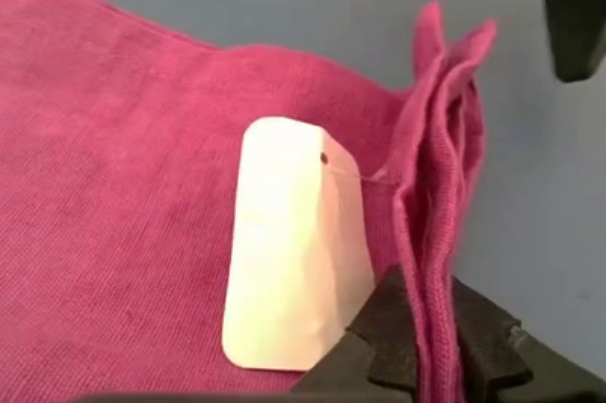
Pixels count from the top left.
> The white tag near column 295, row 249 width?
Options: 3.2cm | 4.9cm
3.2cm
